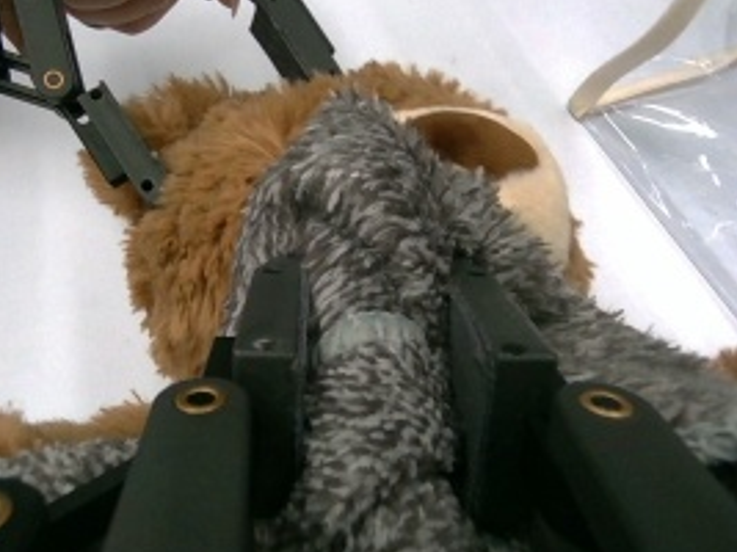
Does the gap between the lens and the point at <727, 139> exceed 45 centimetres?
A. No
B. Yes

A. No

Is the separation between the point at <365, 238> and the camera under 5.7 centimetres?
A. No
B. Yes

A. No

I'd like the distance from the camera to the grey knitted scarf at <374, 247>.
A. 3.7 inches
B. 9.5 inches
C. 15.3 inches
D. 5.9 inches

A. 3.7 inches

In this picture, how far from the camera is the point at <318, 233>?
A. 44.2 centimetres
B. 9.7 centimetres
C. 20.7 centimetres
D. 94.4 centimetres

B. 9.7 centimetres

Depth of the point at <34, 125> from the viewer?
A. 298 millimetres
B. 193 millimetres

A. 298 millimetres

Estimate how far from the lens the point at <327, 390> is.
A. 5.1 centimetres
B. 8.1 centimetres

B. 8.1 centimetres

